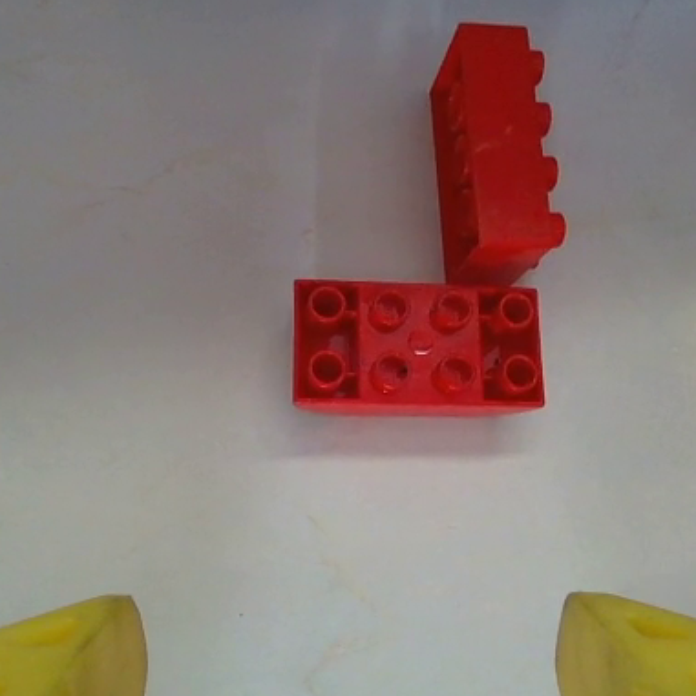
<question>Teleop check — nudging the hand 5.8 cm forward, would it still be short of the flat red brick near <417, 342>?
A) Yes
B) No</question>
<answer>A</answer>
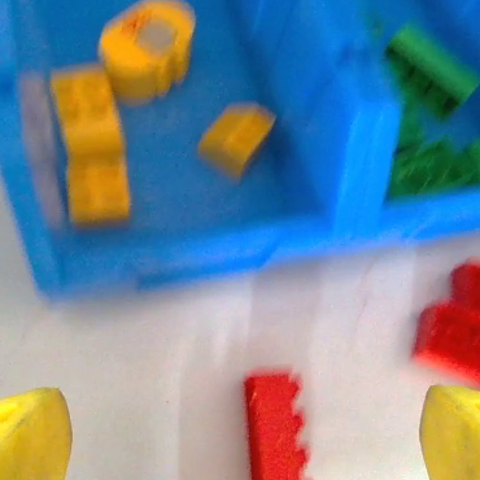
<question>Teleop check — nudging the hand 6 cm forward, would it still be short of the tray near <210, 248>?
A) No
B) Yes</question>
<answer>B</answer>
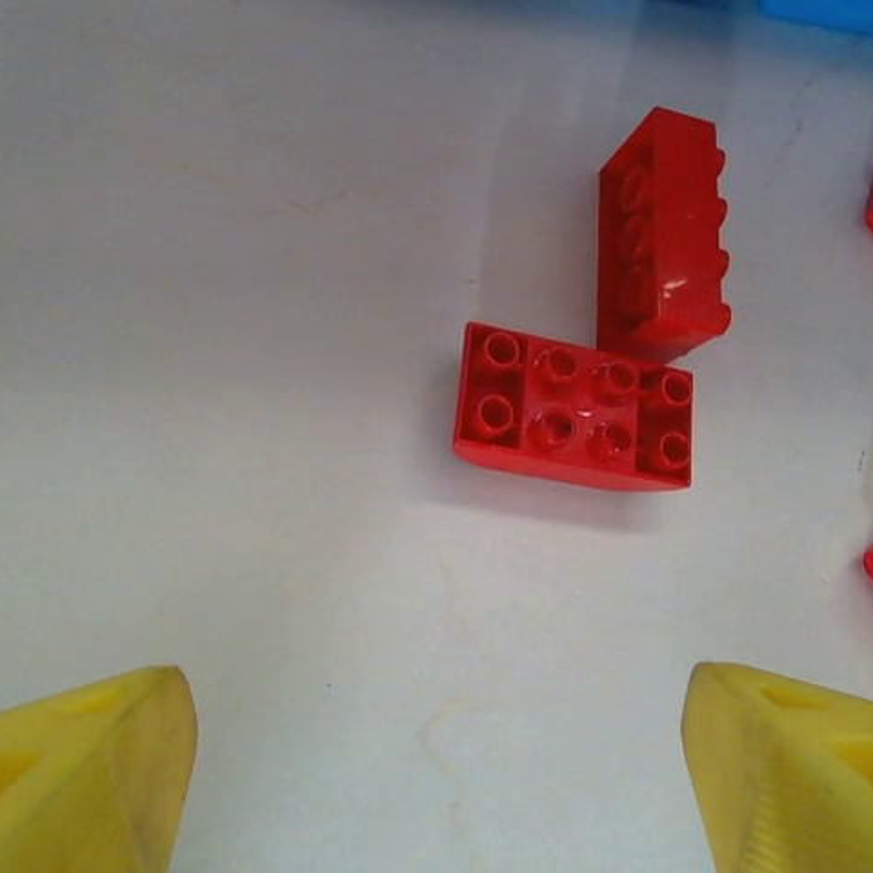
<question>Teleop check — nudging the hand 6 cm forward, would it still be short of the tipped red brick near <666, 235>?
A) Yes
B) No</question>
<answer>A</answer>
